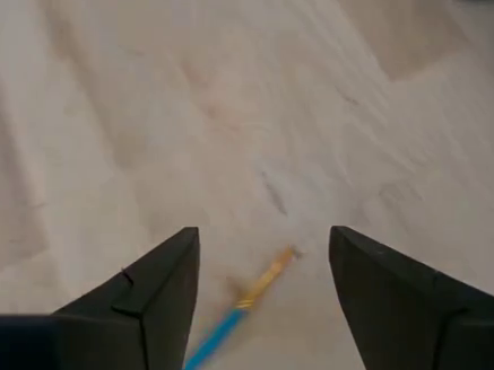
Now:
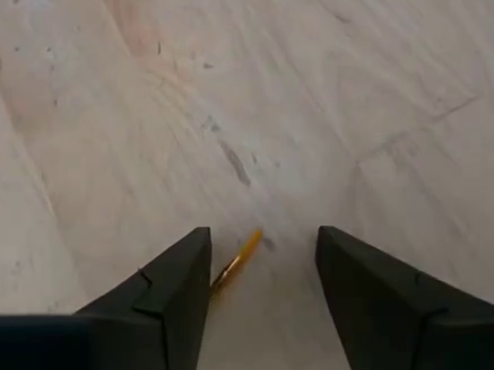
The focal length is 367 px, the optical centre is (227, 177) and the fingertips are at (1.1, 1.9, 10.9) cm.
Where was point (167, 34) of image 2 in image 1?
[229, 103]
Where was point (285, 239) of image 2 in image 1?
[310, 253]
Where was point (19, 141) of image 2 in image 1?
[123, 176]
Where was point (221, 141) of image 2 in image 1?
[266, 183]
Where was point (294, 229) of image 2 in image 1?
[316, 246]
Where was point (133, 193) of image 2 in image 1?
[205, 216]
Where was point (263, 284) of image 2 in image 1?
[296, 290]
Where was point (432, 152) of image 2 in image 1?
[411, 200]
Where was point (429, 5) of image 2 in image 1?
[412, 97]
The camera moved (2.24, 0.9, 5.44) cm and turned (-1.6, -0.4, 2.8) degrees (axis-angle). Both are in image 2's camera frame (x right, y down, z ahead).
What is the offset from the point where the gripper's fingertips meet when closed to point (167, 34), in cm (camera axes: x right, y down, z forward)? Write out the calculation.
Match in image 1: (229, 103)
Lens distortion: small
With the camera's turn undone = (229, 103) rotated by (1.6, 0.4, -2.8) degrees = (228, 92)
Parallax in x = 228 - 167 = 61 px
Pixels from centre = 228 - 227 = 1 px
Depth = (focal length * move right - pixels from centre * move ahead) / parallax = (367 * 2.24 - 1 * 5.44) / 61 = (822.08 - 5.44) / 61 = 816.64 / 61 = 13.4 cm
Right of the camera = (x - centre x) * depth / focal length = (167 - 227) * 13.4 / 367 = -2.2 cm
Down from the camera = (y - centre y) * depth / focal length = (34 - 177) * 13.4 / 367 = -5.2 cm
From the fingertips = (right, down, depth) - fingertips = (-2.2, -5.2, 13.4) - (1.1, 1.9, 10.9) = (-3.3, -7.1, 2.5) cm
Would closing now pinch that exact spot? no
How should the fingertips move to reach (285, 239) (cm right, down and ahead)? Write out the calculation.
Match in image 1: (310, 253)
Lens distortion: small
With the camera's turn undone = (310, 253) rotated by (1.6, 0.4, -2.8) degrees = (316, 238)
Parallax in x = 316 - 285 = 31 px
Pixels from centre = 316 - 227 = 89 px
Depth = (focal length * move right - pixels from centre * move ahead) / parallax = (367 * 2.24 - 89 * 5.44) / 31 = (822.08 - 484.16) / 31 = 337.92 / 31 = 10.9 cm
Right of the camera = (x - centre x) * depth / focal length = (285 - 227) * 10.9 / 367 = 1.7 cm
Down from the camera = (y - centre y) * depth / focal length = (239 - 177) * 10.9 / 367 = 1.8 cm
From the fingertips = (right, down, depth) - fingertips = (1.7, 1.8, 10.9) - (1.1, 1.9, 10.9) = (0.6, -0.1, 0.0) cm
Would closing now pinch that exact spot? yes
